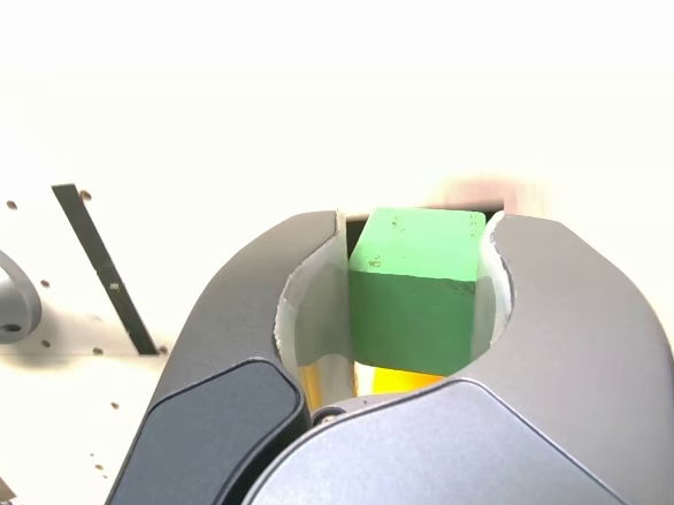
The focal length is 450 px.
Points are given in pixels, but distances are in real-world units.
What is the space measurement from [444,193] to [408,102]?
0.176 feet

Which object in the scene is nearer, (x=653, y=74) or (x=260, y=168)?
(x=653, y=74)

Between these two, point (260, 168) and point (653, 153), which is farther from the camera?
point (260, 168)

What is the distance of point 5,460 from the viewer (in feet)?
1.677

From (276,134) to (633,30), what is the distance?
0.178m

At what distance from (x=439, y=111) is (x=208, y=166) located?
139 mm

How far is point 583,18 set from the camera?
0.198 metres

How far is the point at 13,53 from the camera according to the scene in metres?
0.263

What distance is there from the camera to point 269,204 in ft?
0.910

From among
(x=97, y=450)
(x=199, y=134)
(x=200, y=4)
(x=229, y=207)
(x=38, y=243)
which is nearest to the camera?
(x=200, y=4)

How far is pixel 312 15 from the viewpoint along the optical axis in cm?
22.0

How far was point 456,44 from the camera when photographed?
21.4 cm

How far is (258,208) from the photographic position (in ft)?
0.921

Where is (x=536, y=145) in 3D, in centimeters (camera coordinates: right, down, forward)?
(10.3, -5.5, 22.9)

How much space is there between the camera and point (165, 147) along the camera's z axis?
273 mm

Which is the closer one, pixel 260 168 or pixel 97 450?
pixel 260 168

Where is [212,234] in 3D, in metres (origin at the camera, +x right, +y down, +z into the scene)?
(-0.082, -0.012, 0.297)

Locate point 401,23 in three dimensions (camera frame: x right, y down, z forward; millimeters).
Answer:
(31, -109, 214)

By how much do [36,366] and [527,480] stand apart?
471 mm

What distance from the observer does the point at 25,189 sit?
31.0 centimetres

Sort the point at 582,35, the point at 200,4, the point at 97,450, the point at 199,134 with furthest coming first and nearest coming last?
1. the point at 97,450
2. the point at 199,134
3. the point at 200,4
4. the point at 582,35

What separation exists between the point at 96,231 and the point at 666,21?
0.347 meters

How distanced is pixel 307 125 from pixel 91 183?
15.5 centimetres
